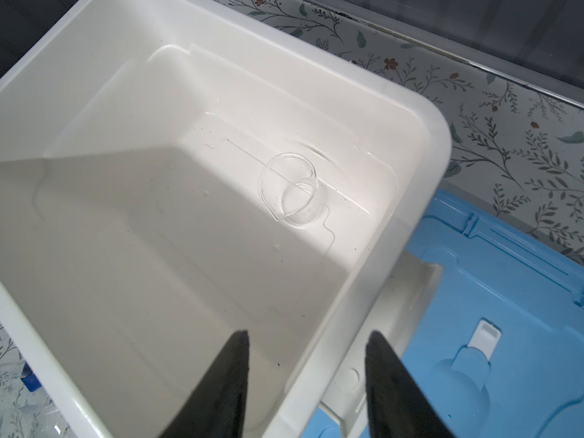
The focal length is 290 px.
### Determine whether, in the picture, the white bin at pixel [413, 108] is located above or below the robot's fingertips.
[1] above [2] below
1

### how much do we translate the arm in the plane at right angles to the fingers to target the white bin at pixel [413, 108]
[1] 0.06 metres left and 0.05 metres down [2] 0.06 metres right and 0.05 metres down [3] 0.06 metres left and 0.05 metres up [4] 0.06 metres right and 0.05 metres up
4

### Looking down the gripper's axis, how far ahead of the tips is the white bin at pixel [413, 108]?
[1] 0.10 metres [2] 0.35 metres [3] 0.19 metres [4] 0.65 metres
1

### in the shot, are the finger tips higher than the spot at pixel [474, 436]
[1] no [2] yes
2

